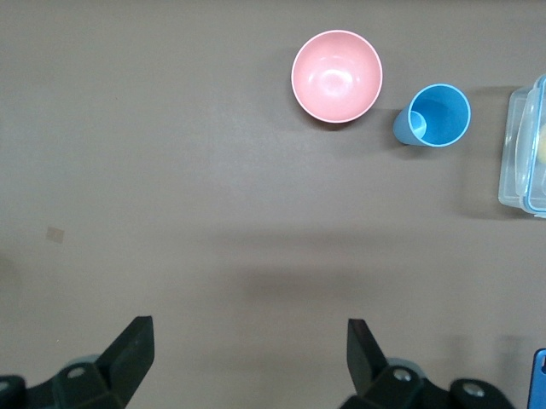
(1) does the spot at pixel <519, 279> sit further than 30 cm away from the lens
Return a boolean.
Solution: True
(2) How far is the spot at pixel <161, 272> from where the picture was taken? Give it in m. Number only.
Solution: 0.58
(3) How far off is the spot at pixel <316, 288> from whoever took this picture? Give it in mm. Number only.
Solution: 573
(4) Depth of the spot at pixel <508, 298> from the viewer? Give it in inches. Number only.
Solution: 22
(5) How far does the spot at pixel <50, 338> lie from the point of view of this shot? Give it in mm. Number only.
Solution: 593
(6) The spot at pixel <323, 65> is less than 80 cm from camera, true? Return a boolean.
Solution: True
